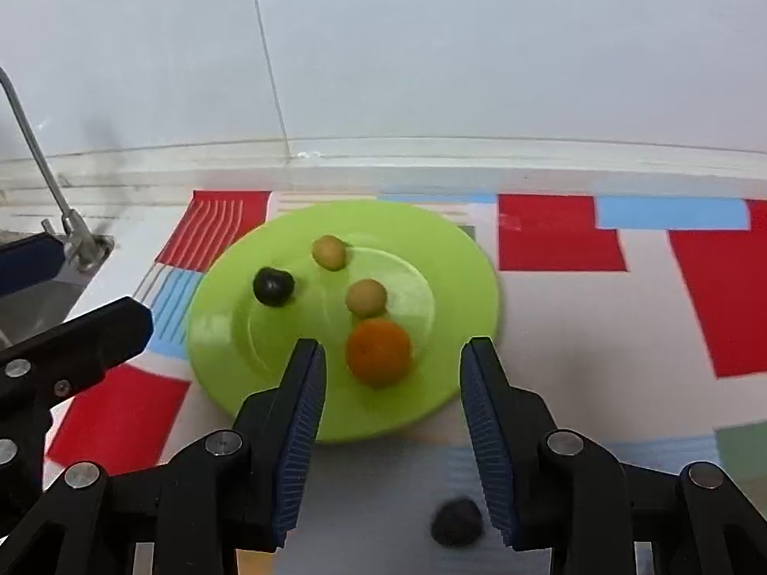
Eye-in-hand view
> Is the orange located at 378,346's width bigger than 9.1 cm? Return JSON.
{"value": false}
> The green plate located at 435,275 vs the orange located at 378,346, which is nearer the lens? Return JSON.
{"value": "orange"}
